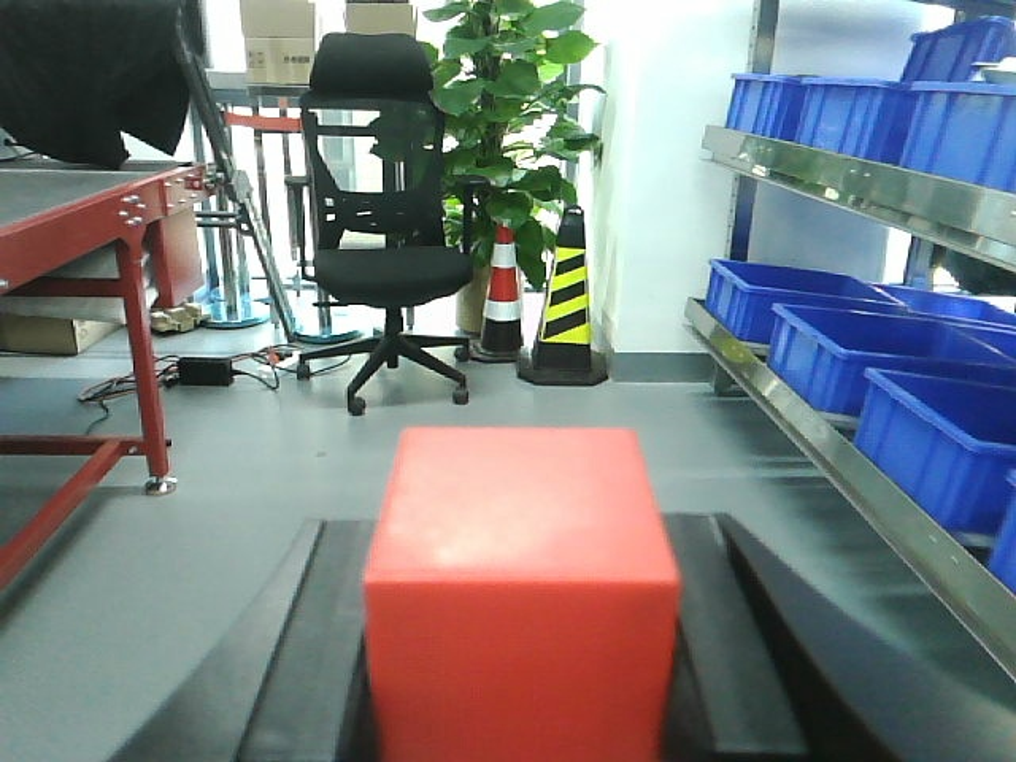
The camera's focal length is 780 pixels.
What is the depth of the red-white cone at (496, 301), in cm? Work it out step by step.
Physical size ≈ 48.8 cm
Opposite edges: (496, 232), (496, 361)
Apparent size = 361 - 232 = 129 px
Depth = focal length · physical size / apparent size = 780 · 48.8 / 129 = 295.1 cm
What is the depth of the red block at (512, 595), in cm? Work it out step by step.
Physical size ≈ 3.1 cm
Opposite edges: (365, 595), (678, 595)
Apparent size = 678 - 365 = 313 px
Depth = focal length · physical size / apparent size = 780 · 3.1 / 313 = 7.7 cm
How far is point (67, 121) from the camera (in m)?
2.046
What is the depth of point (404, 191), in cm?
281.1
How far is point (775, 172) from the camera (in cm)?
195.9
